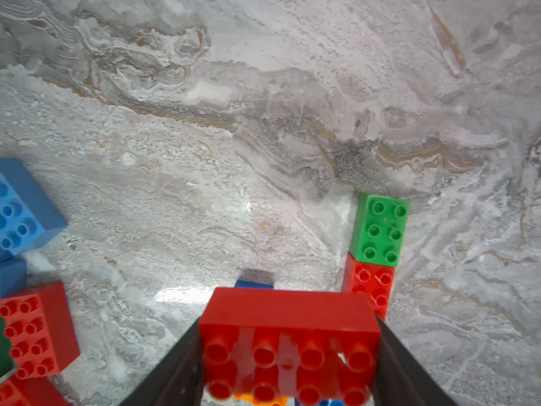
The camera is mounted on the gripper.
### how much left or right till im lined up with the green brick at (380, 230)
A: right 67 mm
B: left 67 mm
A

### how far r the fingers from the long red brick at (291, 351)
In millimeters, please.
19 mm

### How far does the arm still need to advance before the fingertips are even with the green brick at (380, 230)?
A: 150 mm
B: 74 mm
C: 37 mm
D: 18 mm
B

